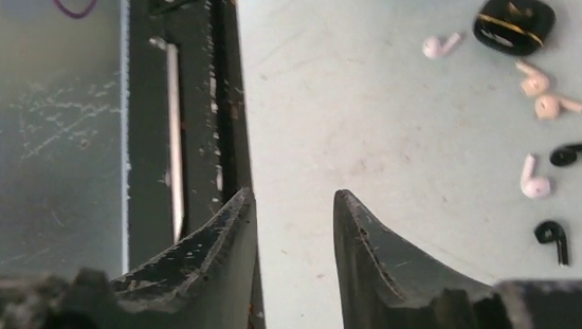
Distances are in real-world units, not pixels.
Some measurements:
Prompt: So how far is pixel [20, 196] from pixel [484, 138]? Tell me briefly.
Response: Close to 21.5 inches.

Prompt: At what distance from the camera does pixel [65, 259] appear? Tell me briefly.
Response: 20.4 inches or so.

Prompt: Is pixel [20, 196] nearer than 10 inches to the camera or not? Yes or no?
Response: no

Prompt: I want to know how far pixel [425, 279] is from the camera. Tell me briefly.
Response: 3.1 inches.

